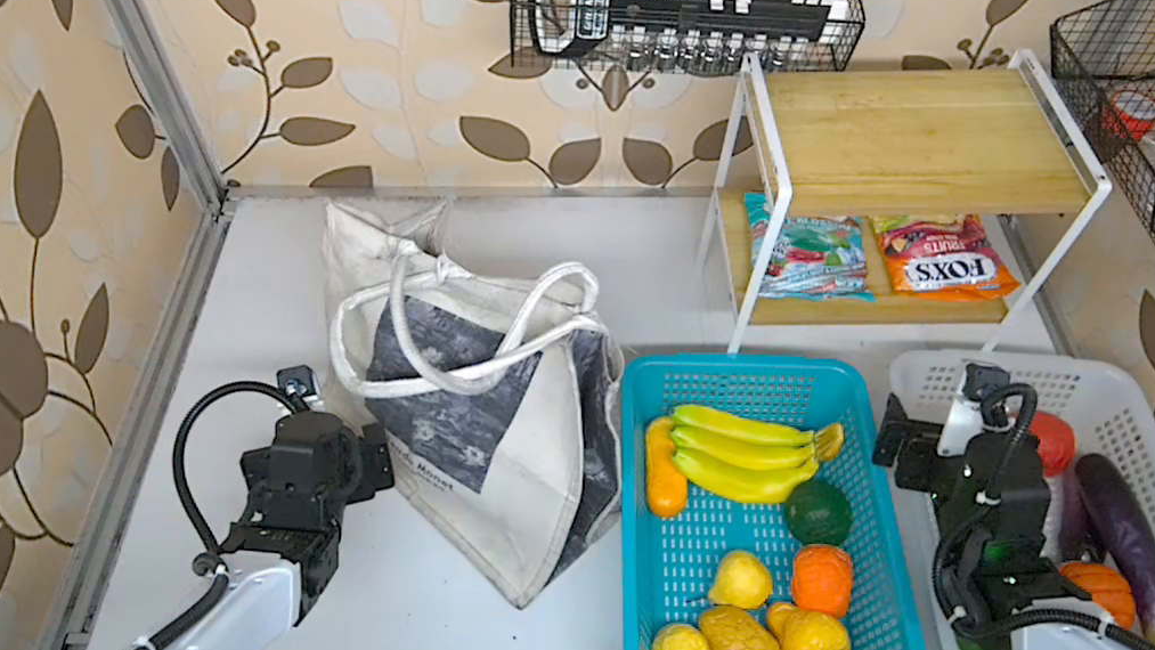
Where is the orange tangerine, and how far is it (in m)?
(823, 577), 0.818 m
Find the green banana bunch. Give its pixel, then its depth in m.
(725, 454), 0.916 m
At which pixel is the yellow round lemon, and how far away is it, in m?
(816, 644), 0.775 m
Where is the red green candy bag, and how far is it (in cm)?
(816, 258), 90.5 cm
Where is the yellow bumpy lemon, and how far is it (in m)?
(738, 640), 0.791 m
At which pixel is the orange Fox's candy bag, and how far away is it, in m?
(930, 259), 0.910 m
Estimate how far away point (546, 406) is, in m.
0.827
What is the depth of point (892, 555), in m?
0.791
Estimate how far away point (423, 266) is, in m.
0.814
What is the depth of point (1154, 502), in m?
0.846
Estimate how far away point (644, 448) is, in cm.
92.5
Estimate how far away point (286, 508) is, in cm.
69.2
